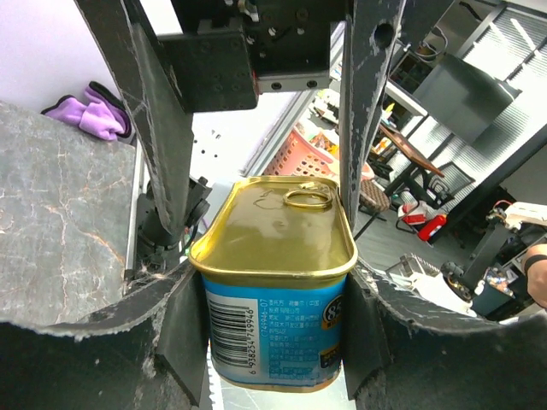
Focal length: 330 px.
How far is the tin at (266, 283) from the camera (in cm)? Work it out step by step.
Real size ≈ 4.3 cm
Edge pixels: (204, 282), (344, 285)
Apparent size = √((344 - 204)² + (285 - 282)²) = 140 px
Depth = focal length × real size / apparent size = 330 × 4.3 / 140 = 10.1 cm
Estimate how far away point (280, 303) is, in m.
0.101
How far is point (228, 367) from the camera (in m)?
0.111
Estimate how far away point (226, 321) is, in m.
0.105
